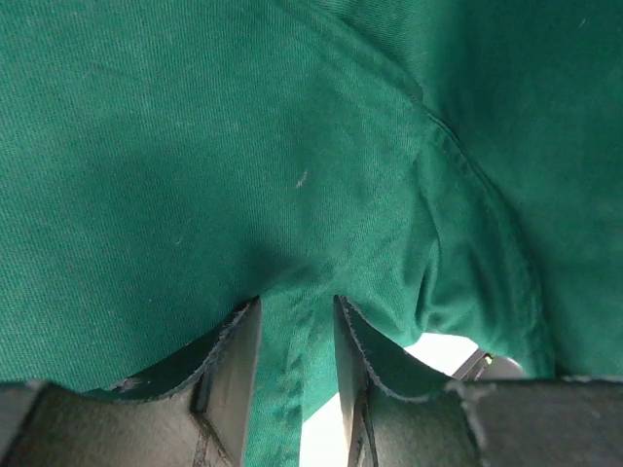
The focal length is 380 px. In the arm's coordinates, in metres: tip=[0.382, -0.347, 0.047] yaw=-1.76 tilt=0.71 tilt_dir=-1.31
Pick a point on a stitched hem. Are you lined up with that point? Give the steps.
Stitched hem: pixel (458, 161)
Spot straight below the gripper: (290, 293)
Error right in the picture ≈ 0.093 m
Error up in the picture ≈ 0.036 m
Picture right, in the arm's axes = (cos(yaw), sin(yaw)) = (cos(-1.76), sin(-1.76)) = (-0.188, -0.982)
Picture up, in the arm's axes = (-sin(yaw), cos(yaw)) = (0.982, -0.188)
Move = error right · picture right + error up · picture up = 0.093 · (-0.188, -0.982) + 0.036 · (0.982, -0.188) = (0.018, -0.098) m
Goal = tip + move = (0.382, -0.347) + (0.018, -0.098) = (0.400, -0.445) m
Distance to move = √(0.018² + (-0.098)²) = 0.100 m
Lined up (within 0.02 m)? 0.100 ≥ 0.02, so no
